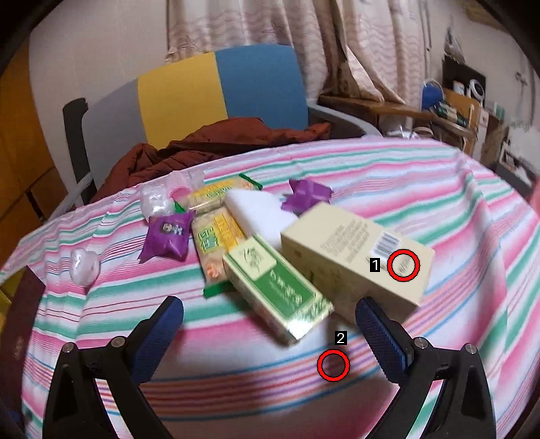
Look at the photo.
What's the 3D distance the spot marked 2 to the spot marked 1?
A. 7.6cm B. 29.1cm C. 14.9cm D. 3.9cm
A.
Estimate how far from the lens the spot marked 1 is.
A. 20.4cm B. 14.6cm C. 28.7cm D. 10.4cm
D.
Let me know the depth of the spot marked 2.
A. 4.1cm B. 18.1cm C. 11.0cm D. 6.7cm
C.
